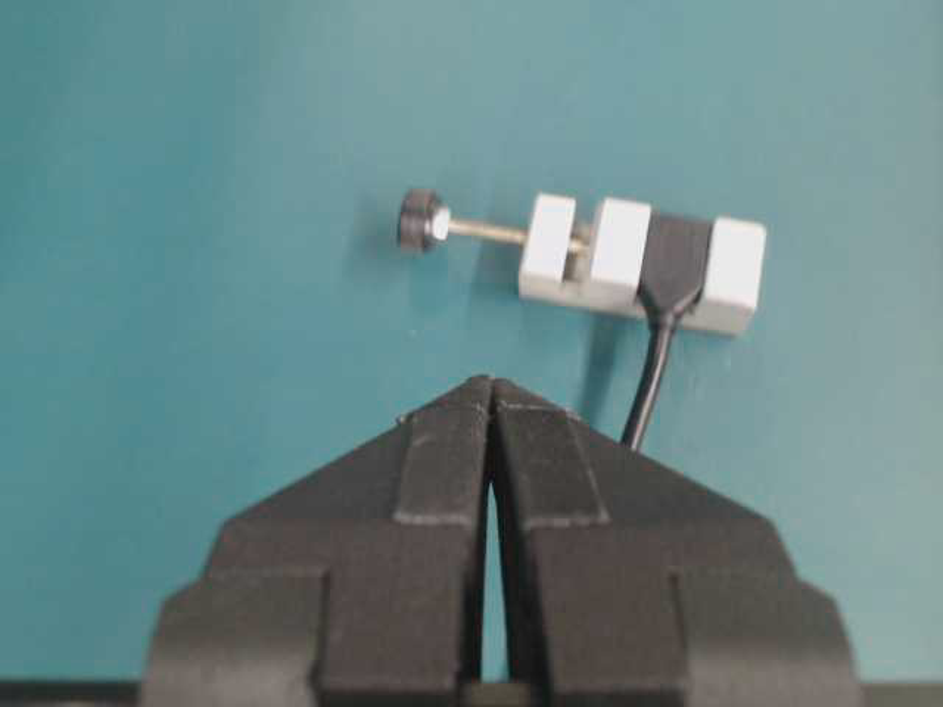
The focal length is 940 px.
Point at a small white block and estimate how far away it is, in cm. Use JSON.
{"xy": [554, 212], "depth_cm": 26.7}
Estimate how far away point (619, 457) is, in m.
0.101
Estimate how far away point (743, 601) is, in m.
0.071
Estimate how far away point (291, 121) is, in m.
0.301
